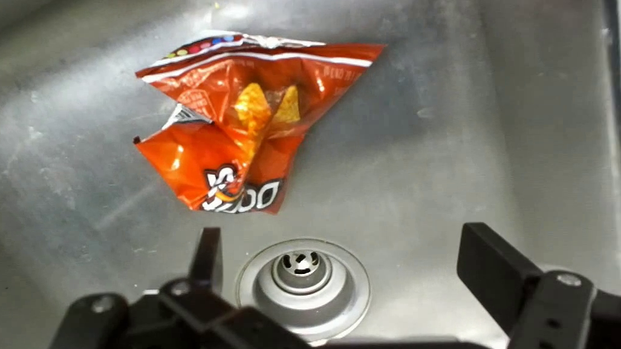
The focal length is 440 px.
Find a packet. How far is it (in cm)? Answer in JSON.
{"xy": [254, 86], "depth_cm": 22.5}
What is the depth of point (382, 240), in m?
0.352
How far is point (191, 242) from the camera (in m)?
0.358
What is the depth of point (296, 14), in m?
0.273
